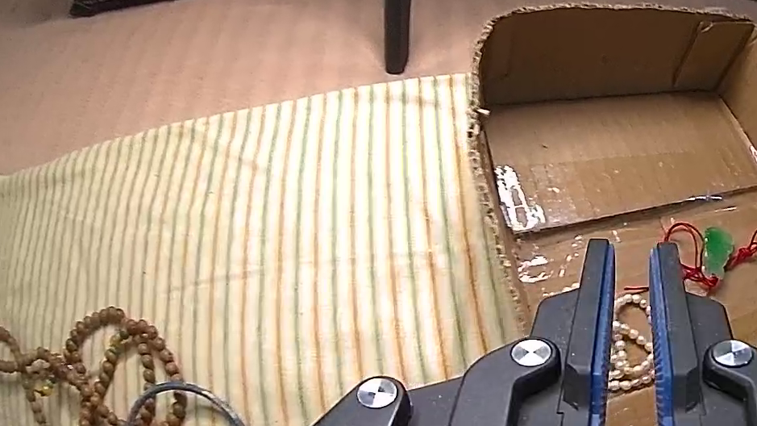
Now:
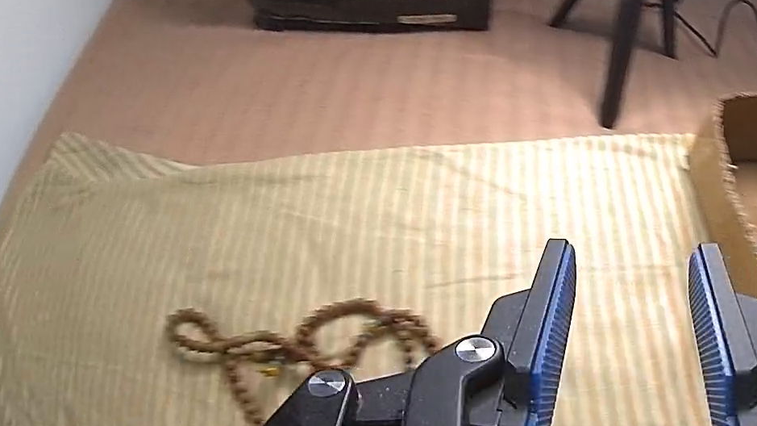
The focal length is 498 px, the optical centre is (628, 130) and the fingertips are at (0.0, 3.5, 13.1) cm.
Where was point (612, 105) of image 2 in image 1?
[398, 44]
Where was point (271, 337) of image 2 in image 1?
[45, 354]
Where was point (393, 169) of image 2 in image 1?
[150, 153]
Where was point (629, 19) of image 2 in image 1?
out of view
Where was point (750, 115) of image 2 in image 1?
[548, 36]
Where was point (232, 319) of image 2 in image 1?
[26, 335]
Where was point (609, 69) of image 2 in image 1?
[386, 0]
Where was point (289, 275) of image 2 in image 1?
[64, 285]
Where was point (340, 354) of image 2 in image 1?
[98, 372]
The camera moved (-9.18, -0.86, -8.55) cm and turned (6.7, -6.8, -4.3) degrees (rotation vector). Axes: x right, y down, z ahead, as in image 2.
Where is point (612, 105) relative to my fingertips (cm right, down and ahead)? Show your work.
Same point in image 1: (398, 44)
Lens distortion: too large to triangulate
Estimated depth ≈ 37.8 cm
Right of the camera = (x - centre x) · depth / focal length = (612 - 628) · 37.8 / 498 = -1.2 cm
Down from the camera = (y - centre y) · depth / focal length = (105 - 130) · 37.8 / 498 = -1.9 cm
Offset = (right, down, depth) - fingertips = (-1.2, -1.9, 37.8) - (0.0, 3.5, 13.1) = (-1.2, -5.4, 24.7) cm
Would the fingertips close on that exact spot? no
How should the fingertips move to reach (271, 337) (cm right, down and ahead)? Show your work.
Same point in image 1: (45, 354)
Lens distortion: too large to triangulate
Estimated depth ≈ 18.6 cm
Right of the camera ≈ -18.0 cm
Down from the camera ≈ 10.4 cm
Offset = (right, down, depth) - fingertips = (-18.0, 10.4, 18.6) - (0.0, 3.5, 13.1) = (-18.0, 6.9, 5.5) cm
Would the fingertips close on that exact spot? no
